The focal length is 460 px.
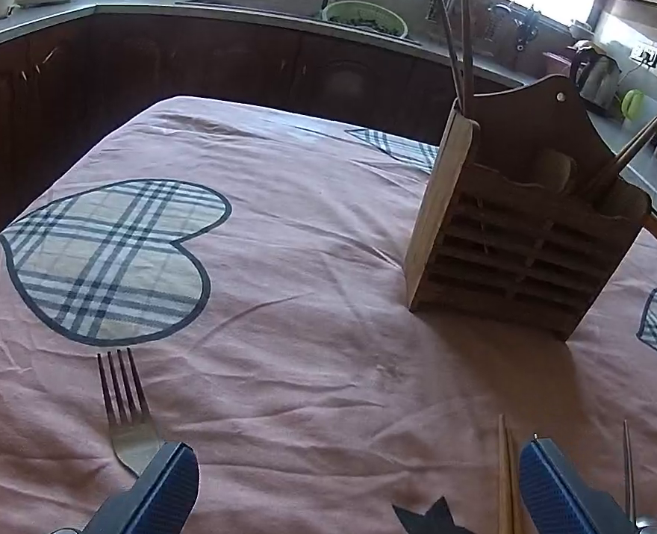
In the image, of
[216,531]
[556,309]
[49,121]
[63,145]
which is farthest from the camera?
[63,145]

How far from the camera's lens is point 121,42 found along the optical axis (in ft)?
4.218

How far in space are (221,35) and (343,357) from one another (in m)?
1.337

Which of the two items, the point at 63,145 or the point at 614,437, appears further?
the point at 63,145

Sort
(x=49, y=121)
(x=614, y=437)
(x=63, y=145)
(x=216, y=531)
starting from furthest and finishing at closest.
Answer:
(x=63, y=145)
(x=49, y=121)
(x=614, y=437)
(x=216, y=531)

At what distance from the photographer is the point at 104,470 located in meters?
0.181

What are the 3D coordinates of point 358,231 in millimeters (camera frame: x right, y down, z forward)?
(26, -30, 391)

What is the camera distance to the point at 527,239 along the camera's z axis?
29.0 centimetres

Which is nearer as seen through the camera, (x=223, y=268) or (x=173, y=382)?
(x=173, y=382)

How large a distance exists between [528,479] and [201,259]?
0.267 m

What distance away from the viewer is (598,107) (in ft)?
4.513

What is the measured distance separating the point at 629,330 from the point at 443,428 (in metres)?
0.265

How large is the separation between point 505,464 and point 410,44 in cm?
136.3

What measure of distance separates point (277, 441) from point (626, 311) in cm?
38.4

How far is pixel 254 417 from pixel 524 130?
0.266m

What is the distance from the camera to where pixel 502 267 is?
0.993ft

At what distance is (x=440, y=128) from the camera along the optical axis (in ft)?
4.748

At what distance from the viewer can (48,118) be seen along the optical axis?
1177mm

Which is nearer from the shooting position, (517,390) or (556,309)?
(517,390)

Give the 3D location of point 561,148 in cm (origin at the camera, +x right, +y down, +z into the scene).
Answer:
(17.4, -9.4, 30.9)

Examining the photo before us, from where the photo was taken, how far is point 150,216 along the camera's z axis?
35.3 cm

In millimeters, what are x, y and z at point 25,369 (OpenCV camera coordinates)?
(-168, 50, 208)

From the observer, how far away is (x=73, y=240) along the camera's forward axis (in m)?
0.305
